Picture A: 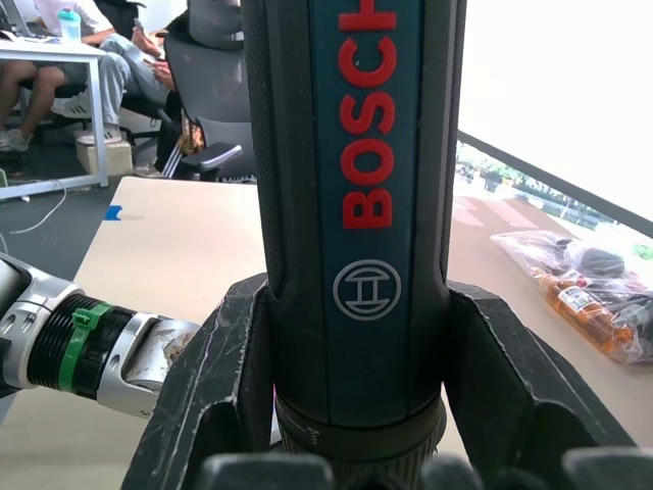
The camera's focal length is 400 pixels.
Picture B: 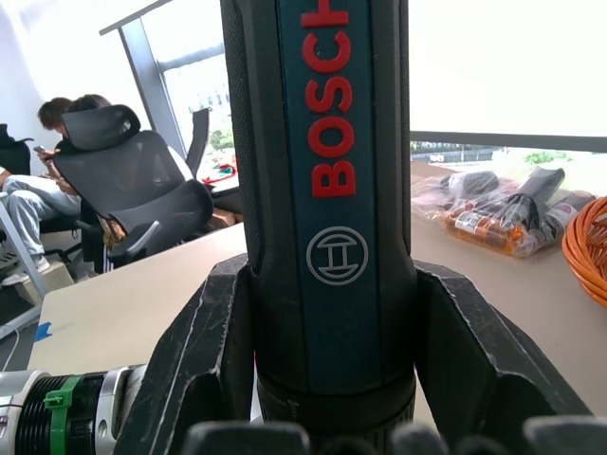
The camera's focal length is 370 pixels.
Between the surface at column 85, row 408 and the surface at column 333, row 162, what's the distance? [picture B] 232 mm
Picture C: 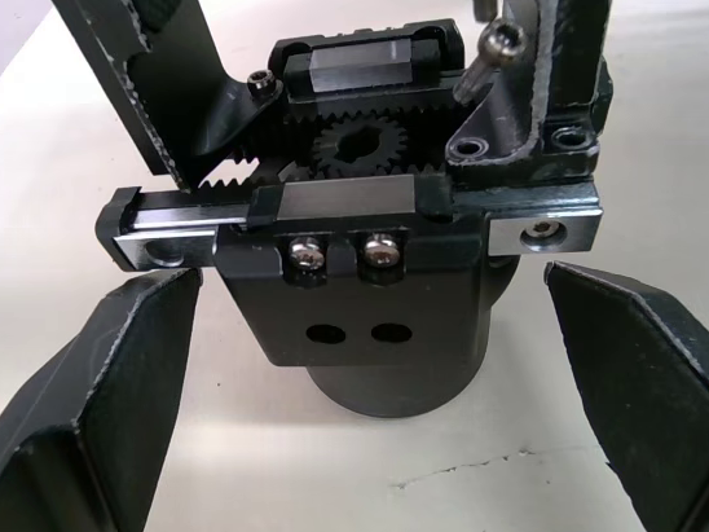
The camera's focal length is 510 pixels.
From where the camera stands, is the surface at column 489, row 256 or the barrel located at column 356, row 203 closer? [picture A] The barrel located at column 356, row 203
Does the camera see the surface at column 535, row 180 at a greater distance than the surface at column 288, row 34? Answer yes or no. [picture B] Yes
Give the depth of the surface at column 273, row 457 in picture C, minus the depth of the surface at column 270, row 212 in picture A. 44 mm
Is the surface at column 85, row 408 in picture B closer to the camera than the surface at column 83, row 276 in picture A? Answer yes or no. Yes
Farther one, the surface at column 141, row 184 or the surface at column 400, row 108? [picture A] The surface at column 141, row 184
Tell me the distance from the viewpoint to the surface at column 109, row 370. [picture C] 65 mm
